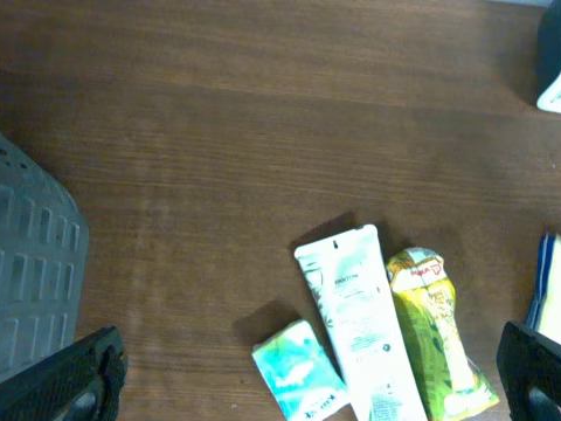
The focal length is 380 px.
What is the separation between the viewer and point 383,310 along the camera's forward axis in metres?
0.315

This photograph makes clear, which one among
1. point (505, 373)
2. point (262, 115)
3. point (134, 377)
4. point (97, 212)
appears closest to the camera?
point (505, 373)

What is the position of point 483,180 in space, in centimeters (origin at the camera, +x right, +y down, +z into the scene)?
(21.0, -3.1, 37.4)

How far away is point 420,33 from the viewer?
1.361 feet

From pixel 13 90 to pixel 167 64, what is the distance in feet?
0.487

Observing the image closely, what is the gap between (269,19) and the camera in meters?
0.417

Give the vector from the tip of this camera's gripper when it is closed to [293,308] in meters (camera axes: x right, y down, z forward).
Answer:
(0.005, 0.054, 0.249)

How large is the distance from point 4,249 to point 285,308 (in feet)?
0.689

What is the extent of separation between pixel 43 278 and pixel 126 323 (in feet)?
0.303

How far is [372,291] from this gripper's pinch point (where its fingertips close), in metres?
0.238

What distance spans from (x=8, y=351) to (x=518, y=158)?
1.491ft

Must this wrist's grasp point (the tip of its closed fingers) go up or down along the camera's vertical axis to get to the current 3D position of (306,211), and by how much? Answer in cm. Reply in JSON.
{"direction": "up", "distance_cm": 3.3}

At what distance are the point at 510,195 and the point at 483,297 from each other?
0.110m

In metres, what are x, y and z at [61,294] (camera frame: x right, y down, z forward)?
(-0.165, 0.063, 0.301)

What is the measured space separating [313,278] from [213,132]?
175 millimetres

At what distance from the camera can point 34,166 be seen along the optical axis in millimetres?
268

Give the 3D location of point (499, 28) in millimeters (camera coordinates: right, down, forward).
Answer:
(255, -212, 418)

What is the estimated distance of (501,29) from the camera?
0.417m

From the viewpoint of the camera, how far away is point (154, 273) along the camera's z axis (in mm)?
352

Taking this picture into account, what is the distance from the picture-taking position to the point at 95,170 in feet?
1.228

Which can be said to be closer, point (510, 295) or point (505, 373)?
point (505, 373)

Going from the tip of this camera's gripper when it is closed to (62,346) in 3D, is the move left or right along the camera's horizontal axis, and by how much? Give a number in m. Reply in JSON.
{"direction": "left", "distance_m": 0.177}

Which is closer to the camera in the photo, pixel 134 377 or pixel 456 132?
pixel 134 377

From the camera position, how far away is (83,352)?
0.082 meters

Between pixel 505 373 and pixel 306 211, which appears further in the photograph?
pixel 306 211

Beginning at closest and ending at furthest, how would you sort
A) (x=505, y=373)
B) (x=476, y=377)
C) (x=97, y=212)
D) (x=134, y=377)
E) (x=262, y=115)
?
(x=505, y=373), (x=476, y=377), (x=134, y=377), (x=97, y=212), (x=262, y=115)

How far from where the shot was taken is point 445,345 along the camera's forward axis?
287 millimetres
